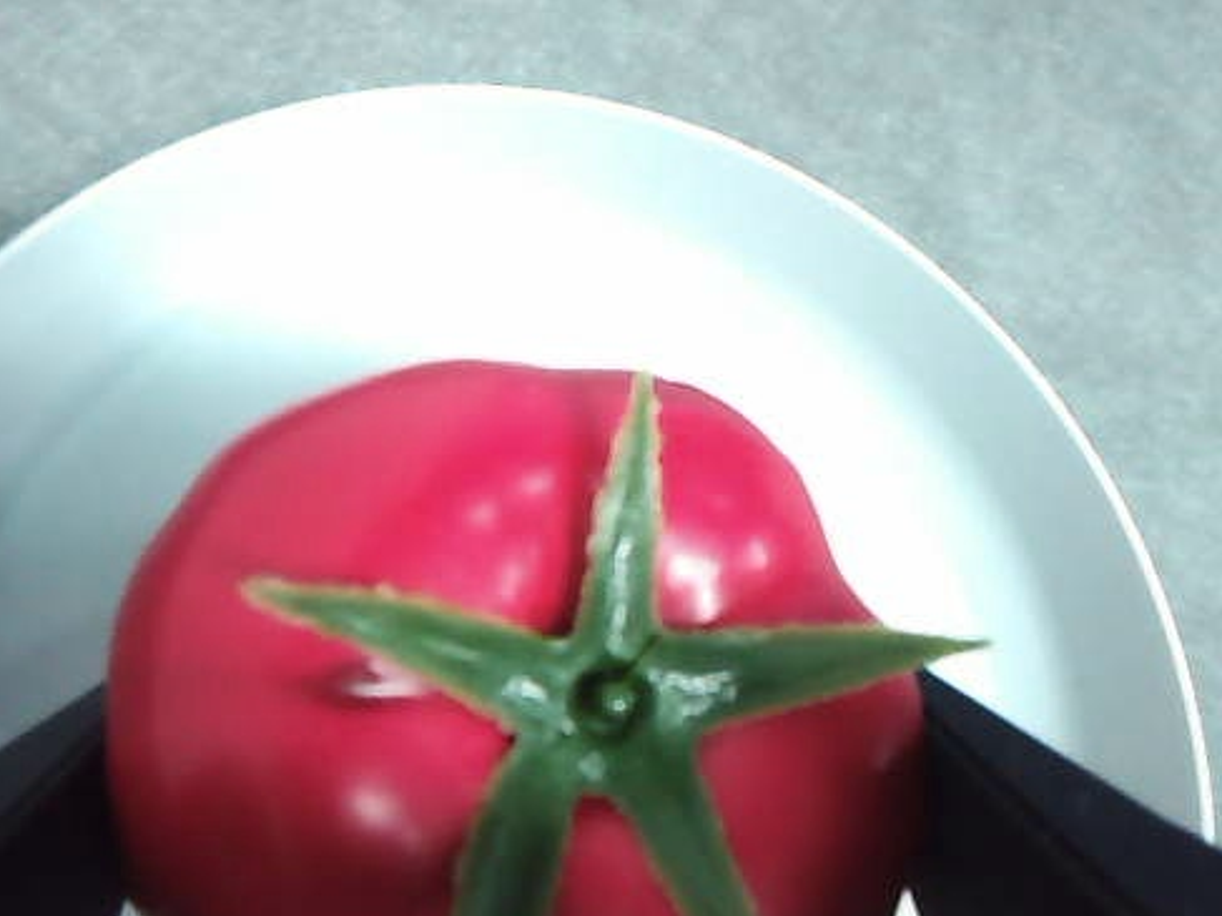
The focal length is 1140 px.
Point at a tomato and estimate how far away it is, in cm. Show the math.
Location: (488, 764)
Opposite edges: (111, 688), (914, 688)
Span in pixels = 914 - 111 = 803 px
Actual span: about 7.4 cm
Distance from the camera = focal length * actual span / span in pixels = 1140 * 7.4 / 803 = 10.5 cm
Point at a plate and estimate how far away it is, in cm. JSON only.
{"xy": [314, 244], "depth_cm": 17.9}
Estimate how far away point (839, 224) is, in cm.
18.7
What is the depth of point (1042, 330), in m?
0.208
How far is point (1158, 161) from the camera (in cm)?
22.9
